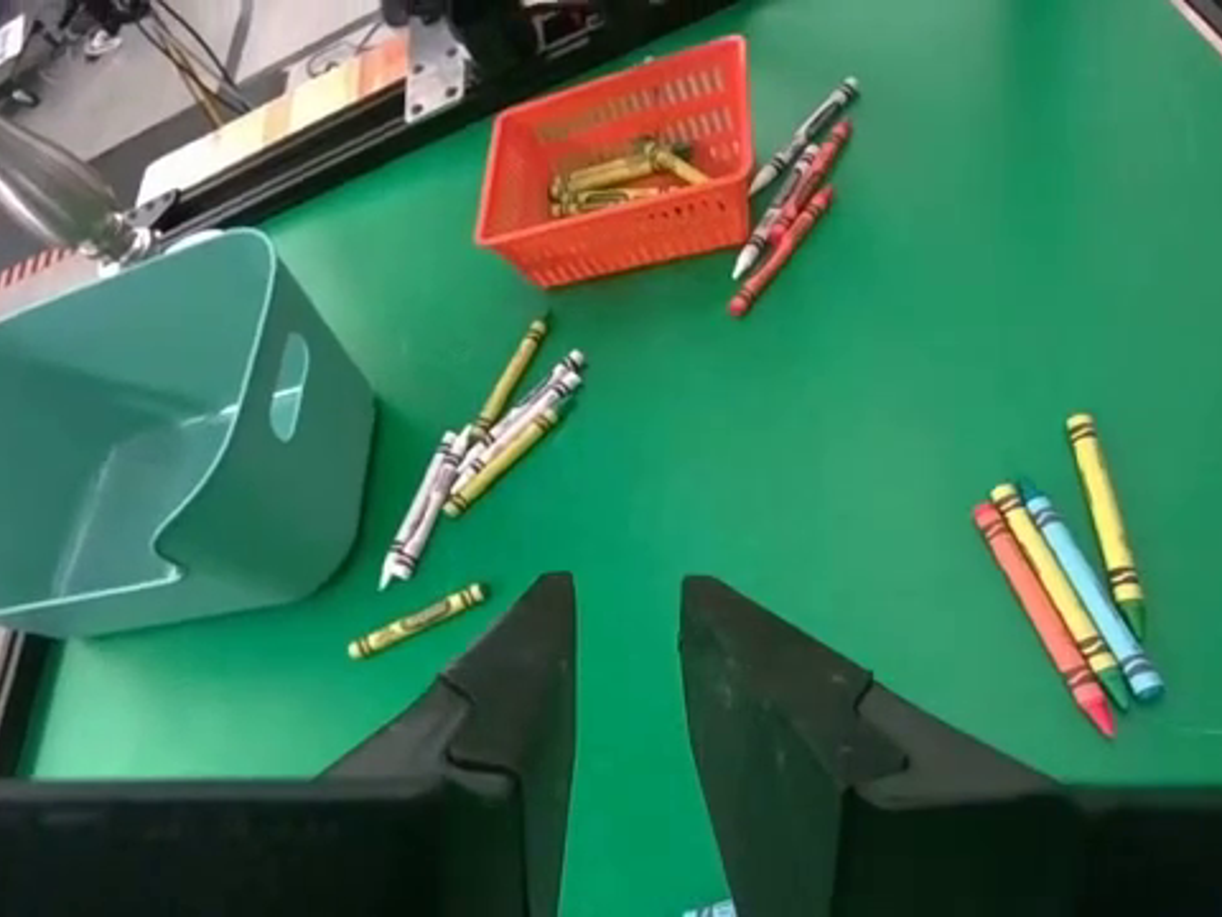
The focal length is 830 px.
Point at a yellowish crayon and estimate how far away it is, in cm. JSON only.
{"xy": [1001, 495], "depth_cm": 32.1}
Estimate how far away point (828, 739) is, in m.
0.06
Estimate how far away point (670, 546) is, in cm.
37.8
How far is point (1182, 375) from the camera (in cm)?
32.0
